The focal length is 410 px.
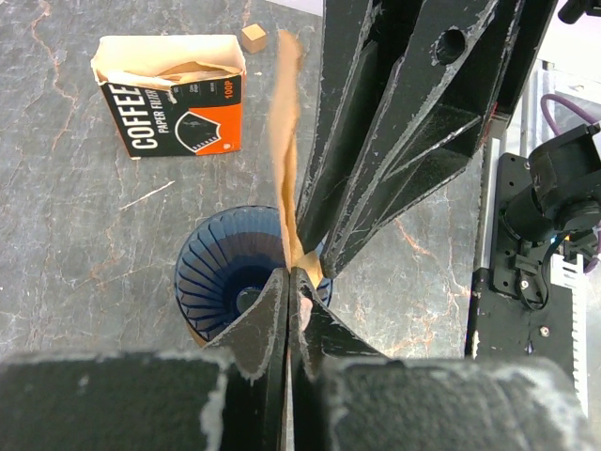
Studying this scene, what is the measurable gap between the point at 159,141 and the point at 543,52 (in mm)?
600

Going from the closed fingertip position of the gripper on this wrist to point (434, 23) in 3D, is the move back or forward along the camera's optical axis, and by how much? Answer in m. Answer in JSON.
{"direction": "back", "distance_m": 0.036}

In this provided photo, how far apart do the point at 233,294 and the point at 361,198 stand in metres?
0.19

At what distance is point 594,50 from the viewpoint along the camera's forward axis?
2.016ft

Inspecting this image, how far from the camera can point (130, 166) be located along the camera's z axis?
1.569 ft

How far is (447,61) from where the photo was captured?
4.54 inches

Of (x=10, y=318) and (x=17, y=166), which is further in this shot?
(x=17, y=166)

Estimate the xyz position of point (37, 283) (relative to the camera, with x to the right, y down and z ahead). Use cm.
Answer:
(-27.1, 5.9, 41.0)

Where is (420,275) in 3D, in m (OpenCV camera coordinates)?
(0.137, 0.058, 0.469)

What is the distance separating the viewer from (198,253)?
25.5cm

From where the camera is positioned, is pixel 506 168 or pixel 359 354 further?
pixel 506 168

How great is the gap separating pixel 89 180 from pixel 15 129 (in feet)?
0.39

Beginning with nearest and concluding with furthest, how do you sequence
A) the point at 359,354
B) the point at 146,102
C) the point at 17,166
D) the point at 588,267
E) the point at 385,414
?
the point at 385,414
the point at 359,354
the point at 146,102
the point at 17,166
the point at 588,267

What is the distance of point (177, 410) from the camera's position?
30 mm

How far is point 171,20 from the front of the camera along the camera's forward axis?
0.58 m

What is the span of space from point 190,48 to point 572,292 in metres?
0.51

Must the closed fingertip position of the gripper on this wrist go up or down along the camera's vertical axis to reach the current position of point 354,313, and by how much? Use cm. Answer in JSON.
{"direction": "down", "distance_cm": 7.6}

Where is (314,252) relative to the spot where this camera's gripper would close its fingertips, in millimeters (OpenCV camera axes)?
(9, -9, 5)

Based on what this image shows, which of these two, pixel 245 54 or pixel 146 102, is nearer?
pixel 146 102

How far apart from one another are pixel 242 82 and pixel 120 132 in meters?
0.15

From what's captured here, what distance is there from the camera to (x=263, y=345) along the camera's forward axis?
0.08 metres

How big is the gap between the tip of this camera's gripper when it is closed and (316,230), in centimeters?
2.0

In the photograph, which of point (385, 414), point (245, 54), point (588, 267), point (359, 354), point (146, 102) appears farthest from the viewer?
point (245, 54)

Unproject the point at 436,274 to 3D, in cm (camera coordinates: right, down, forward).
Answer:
(15.7, 5.7, 47.2)

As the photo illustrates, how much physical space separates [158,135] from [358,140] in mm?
360

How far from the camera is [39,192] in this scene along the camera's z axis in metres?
0.45

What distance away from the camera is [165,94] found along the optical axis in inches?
15.17
